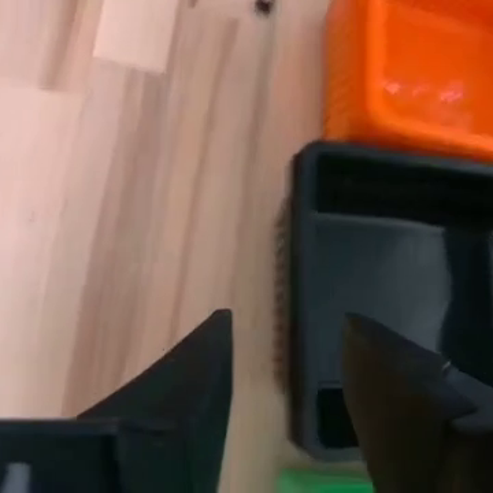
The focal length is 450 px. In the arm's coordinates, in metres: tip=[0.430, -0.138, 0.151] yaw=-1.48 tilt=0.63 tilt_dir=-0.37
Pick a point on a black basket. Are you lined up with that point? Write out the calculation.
Black basket: pixel (448, 247)
Going straight down, the gripper lands at: (185, 332)
Gap right in the picture ≈ 0.140 m
Gap up in the picture ≈ 0.048 m
Picture right, in the arm's axes = (cos(yaw), sin(yaw)) = (cos(-1.48), sin(-1.48)) = (0.091, -0.996)
Picture up, in the arm's axes = (-sin(yaw), cos(yaw)) = (0.996, 0.091)
Move = gap right × picture right + gap up × picture up = 0.140 × (0.091, -0.996) + 0.048 × (0.996, 0.091) = (0.061, -0.135) m
Target = tip + move = (0.430, -0.138) + (0.061, -0.135) = (0.491, -0.273) m
Distance to move = √(0.061² + (-0.135)²) = 0.148 m
Lined up (within 0.02 m)? 0.148 ≥ 0.02, so no
